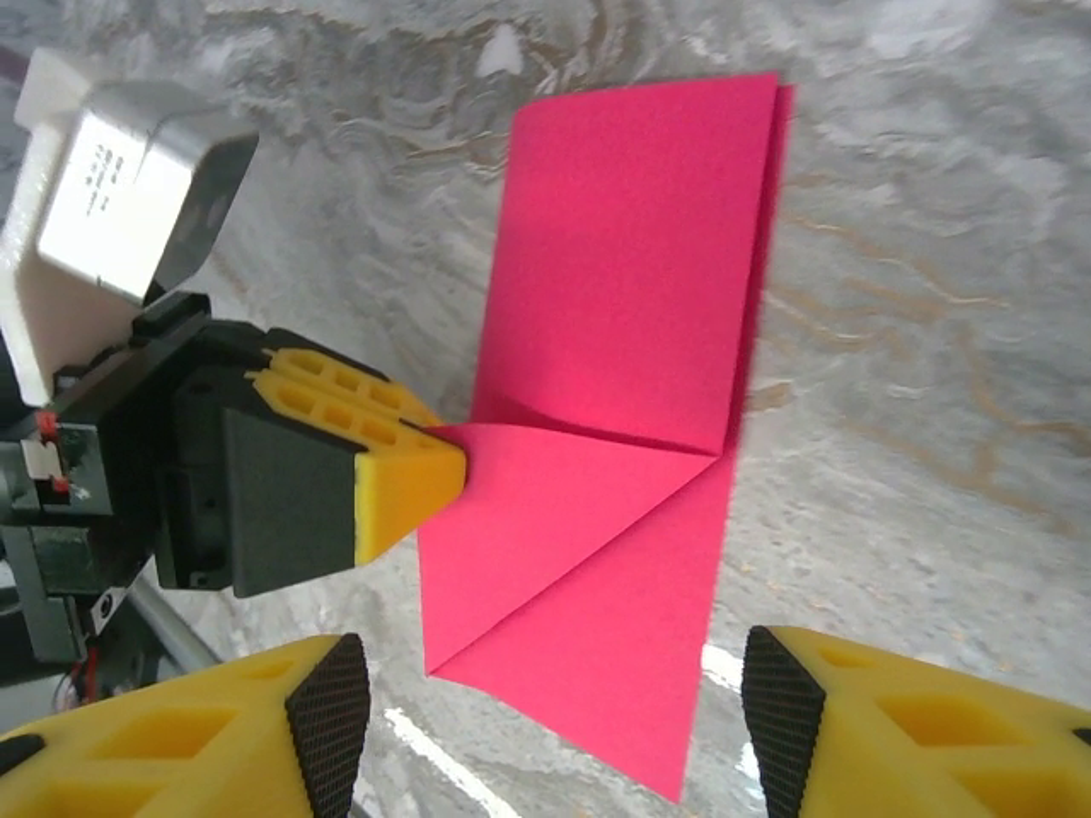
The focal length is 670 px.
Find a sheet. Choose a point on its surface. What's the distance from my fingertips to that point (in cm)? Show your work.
Where the fingertips would meet: at (555, 661), depth ~ 9.3 cm
Sheet: at (631, 307), depth ~ 19.1 cm
Ahead = object depth - fingertip depth = 19.1 - 9.3 = 9.8 cm
Right of the fingertips ~ 2.3 cm
Down from the fingertips ~ -6.5 cm
Total distance = sqrt(ahead**2 + right**2 + down**2) = sqrt(9.8**2 + 2.3**2 + (-6.5)**2) = 12.0 cm
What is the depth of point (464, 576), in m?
0.220
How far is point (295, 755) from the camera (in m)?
0.071
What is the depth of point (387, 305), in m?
0.263
